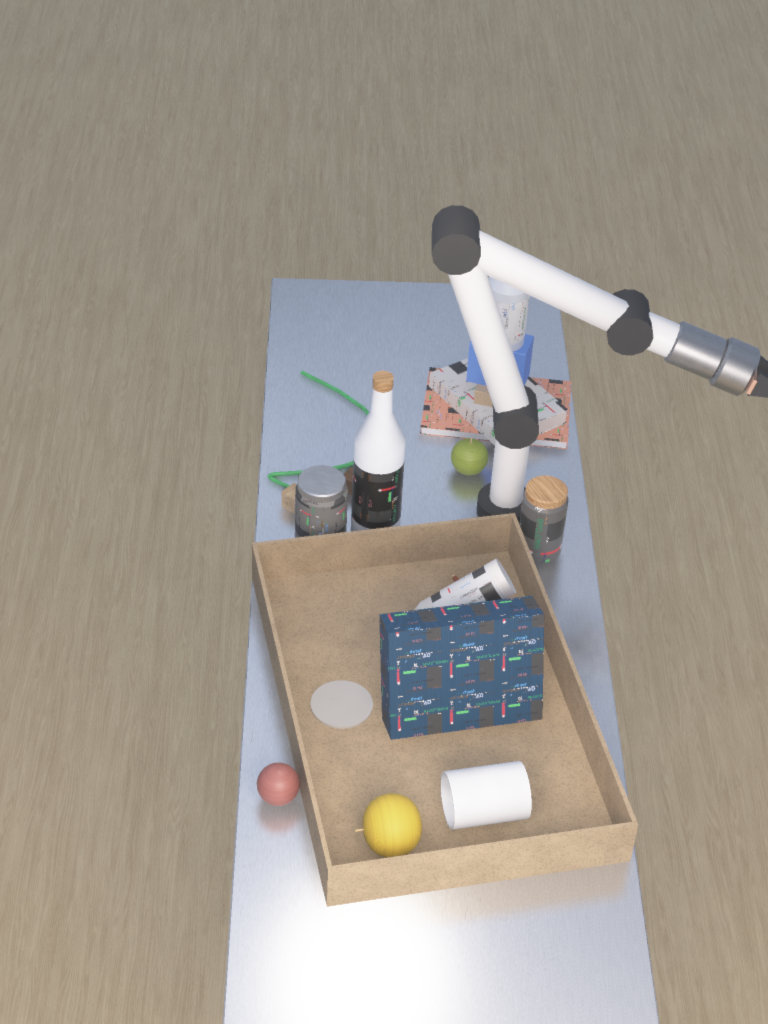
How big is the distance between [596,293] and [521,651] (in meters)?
0.538

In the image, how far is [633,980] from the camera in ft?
7.253

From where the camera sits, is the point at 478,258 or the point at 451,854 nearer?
the point at 451,854

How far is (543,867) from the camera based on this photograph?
231.4 centimetres

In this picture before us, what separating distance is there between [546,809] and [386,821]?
244 millimetres

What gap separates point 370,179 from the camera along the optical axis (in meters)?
5.358

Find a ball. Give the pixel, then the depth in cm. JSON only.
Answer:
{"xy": [278, 784], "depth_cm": 235.2}

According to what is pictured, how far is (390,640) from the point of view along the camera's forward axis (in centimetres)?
239.3

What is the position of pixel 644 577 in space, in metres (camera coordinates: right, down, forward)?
(0.594, 0.149, 4.129)

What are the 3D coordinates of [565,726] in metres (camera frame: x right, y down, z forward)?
(0.252, 0.297, 2.510)

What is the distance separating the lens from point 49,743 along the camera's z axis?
3.688 meters

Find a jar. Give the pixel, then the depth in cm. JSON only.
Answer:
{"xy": [320, 502], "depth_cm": 267.8}

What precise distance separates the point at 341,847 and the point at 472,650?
1.033 ft

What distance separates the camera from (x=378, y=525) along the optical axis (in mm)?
2736

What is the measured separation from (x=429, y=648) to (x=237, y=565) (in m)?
1.738

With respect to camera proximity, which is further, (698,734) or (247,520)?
(247,520)

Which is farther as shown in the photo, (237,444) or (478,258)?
(237,444)

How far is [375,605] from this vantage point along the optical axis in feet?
8.766

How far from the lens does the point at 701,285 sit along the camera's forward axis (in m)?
5.017
